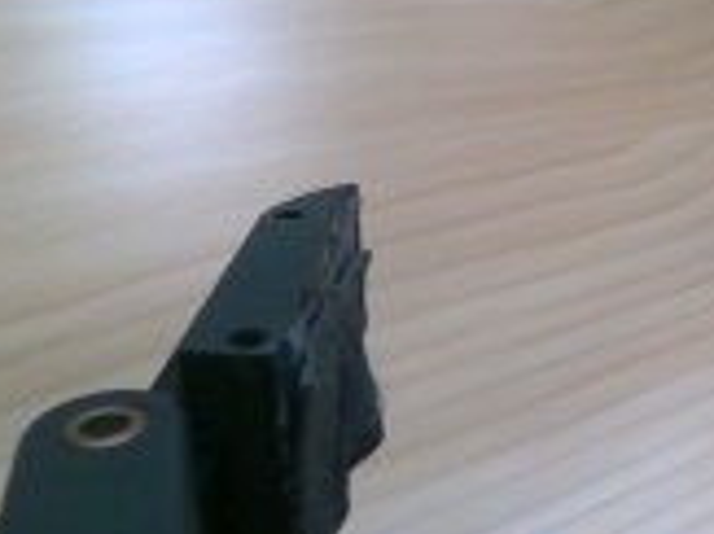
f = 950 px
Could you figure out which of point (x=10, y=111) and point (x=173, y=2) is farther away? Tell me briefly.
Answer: My answer is point (x=173, y=2).
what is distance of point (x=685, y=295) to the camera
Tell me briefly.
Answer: It's about 172 mm away.
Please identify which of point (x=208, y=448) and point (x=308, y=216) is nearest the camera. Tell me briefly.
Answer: Closer: point (x=208, y=448)
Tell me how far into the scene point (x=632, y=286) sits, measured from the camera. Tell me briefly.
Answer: Roughly 173 mm.
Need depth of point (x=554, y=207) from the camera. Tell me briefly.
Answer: That's 185 mm.
